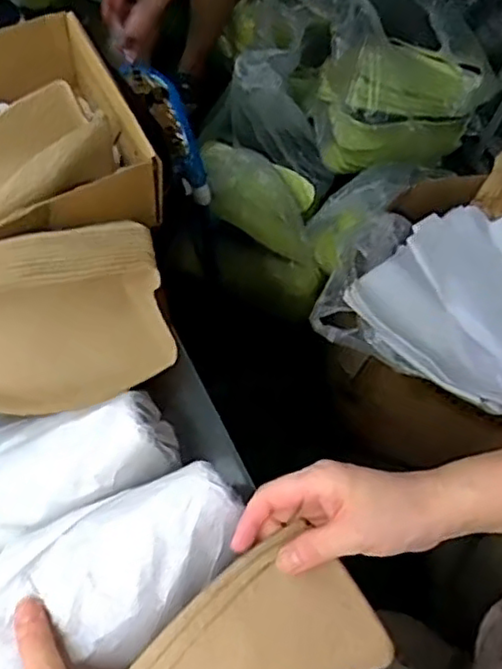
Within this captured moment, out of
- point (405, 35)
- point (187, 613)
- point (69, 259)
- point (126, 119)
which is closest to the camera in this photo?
point (187, 613)

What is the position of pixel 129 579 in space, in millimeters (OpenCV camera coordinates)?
(-79, 157, 420)

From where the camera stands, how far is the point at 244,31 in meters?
1.589

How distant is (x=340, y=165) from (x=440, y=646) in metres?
0.936

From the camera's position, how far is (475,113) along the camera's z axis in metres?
1.392

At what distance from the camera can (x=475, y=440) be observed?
1.008m

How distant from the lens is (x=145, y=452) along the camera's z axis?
1.586ft

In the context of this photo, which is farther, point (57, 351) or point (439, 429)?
point (439, 429)

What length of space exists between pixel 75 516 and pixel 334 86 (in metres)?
1.156

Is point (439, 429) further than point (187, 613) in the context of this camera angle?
Yes

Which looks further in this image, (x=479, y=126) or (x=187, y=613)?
(x=479, y=126)

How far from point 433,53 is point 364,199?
1.025ft

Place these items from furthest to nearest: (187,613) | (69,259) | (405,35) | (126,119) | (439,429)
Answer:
(405,35), (439,429), (126,119), (69,259), (187,613)

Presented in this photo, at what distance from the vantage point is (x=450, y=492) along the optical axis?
408mm

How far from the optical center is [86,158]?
0.608 m

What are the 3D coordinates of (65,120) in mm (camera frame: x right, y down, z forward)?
(-178, -204, 624)

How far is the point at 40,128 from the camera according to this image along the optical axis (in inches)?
24.56

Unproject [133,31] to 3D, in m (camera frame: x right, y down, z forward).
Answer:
(-0.221, -0.565, 1.229)

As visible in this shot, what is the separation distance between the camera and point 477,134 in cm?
143.6

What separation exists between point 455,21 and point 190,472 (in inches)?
47.23

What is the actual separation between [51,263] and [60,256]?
0.010m

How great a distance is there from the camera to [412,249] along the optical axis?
3.420ft

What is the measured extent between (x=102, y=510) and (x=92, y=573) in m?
0.042
